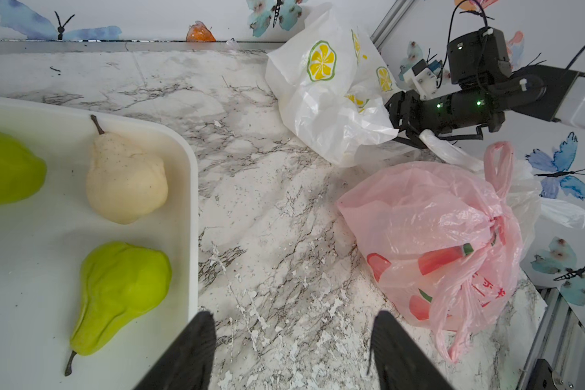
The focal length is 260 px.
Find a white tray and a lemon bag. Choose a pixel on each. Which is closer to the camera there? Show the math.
White tray: at (190, 184), depth ≈ 27.8 cm
Lemon bag: at (321, 103), depth ≈ 42.8 cm
Compare the depths: 27.8 < 42.8
Answer: white tray
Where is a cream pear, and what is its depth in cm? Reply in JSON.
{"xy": [125, 180], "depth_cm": 25.2}
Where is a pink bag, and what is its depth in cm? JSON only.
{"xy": [435, 225], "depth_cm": 31.5}
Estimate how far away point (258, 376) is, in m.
0.283
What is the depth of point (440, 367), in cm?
38.7
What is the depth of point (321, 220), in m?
0.412
